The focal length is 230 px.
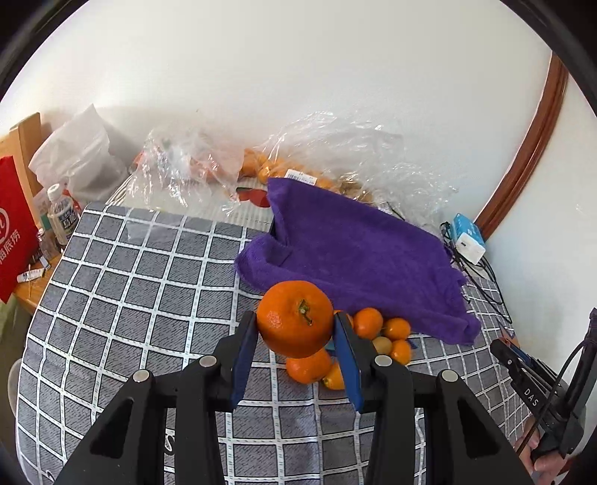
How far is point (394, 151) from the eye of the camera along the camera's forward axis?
43.0 centimetres

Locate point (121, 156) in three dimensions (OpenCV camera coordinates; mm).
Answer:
(-444, -260, 419)

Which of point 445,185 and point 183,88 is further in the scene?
point 445,185

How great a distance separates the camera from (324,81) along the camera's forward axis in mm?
351

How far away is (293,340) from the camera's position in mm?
101

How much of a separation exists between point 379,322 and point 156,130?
17.69 inches

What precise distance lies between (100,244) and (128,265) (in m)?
0.061

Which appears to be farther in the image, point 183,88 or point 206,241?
point 183,88

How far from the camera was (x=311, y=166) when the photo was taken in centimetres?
41.9

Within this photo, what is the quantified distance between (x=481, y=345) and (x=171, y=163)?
1.960 feet

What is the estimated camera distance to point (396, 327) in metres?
0.248

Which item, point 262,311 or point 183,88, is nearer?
point 262,311

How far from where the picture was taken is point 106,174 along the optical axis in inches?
13.63

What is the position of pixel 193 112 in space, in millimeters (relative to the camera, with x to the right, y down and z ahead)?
(-215, -309, 381)

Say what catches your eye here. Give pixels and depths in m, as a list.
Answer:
- orange (294, 318): 0.102 m

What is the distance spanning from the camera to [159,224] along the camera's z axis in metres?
0.262

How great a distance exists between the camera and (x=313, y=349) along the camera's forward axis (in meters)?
0.106

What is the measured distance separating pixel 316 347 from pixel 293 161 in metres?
0.380
